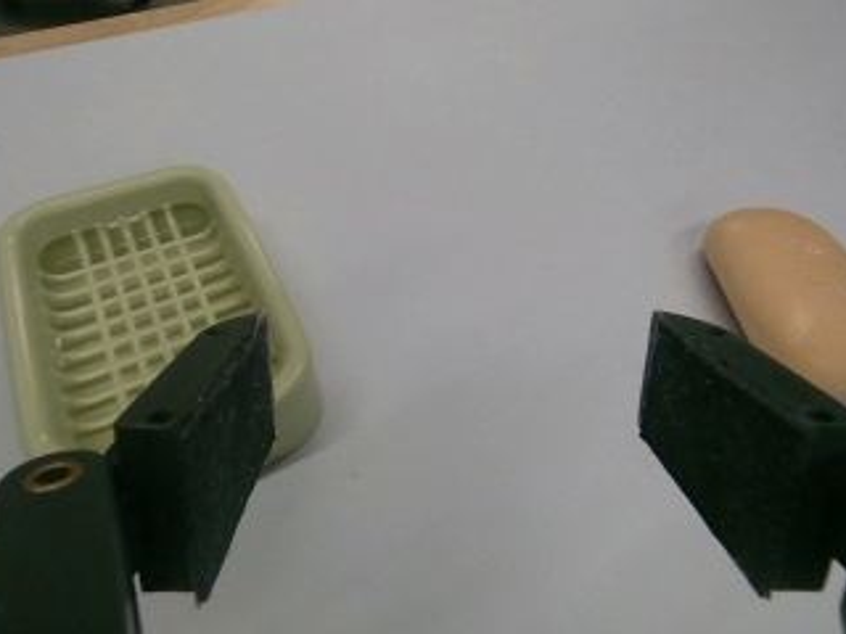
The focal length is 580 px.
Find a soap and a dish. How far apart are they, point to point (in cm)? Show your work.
Soap: pixel (807, 302), depth ≈ 21.0 cm
Dish: pixel (144, 310), depth ≈ 20.5 cm
Difference across the image ≈ 24.2 cm
Depth difference = 21.0 - 20.5 = 0.5 cm
Straight-line distance = sqrt(difference across the image^2 + depth difference^2) = sqrt(24.2^2 + 0.5^2) = 24.2 cm
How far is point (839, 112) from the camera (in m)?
0.338
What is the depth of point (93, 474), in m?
0.064
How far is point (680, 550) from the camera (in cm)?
17.7
